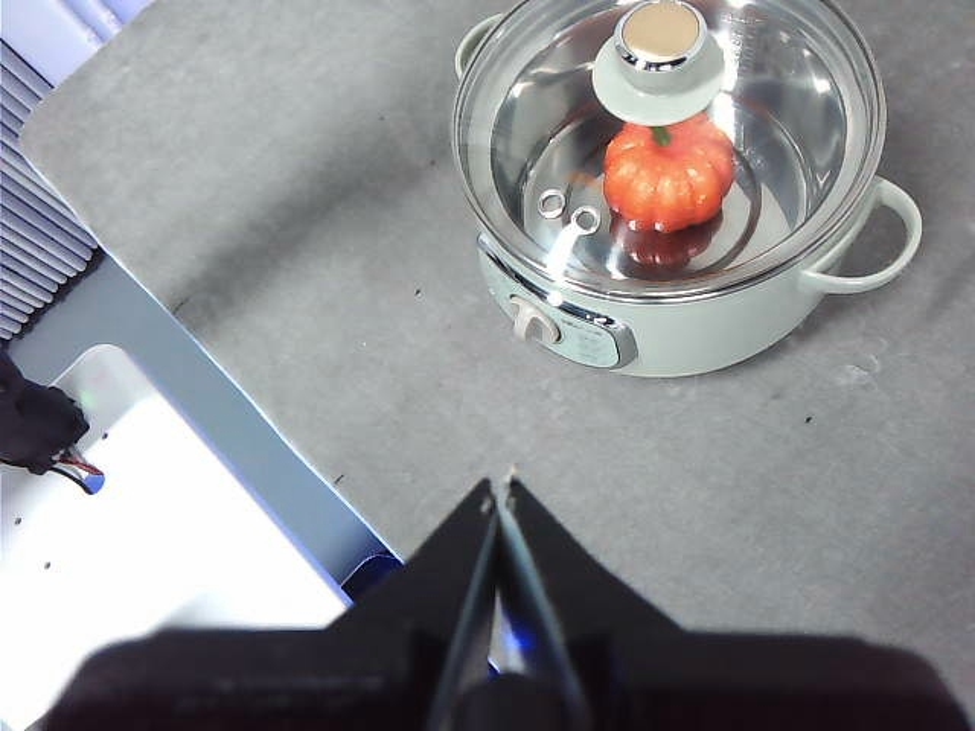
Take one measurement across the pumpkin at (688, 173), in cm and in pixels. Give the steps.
Actual size ≈ 7.8 cm
Edges: (604, 185), (734, 167)
Size in pixels = √((734 - 604)² + (185 - 167)²) = 131 px
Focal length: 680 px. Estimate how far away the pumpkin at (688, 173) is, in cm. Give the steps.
Distance = focal length × actual size / size in pixels = 680 × 7.8 / 131 = 40.5 cm
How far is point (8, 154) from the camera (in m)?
1.300
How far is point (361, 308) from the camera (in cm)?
55.2
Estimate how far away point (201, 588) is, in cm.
48.8
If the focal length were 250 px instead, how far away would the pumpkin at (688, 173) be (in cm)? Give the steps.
Distance = focal length × actual size / size in pixels = 250 × 7.8 / 131 = 14.9 cm
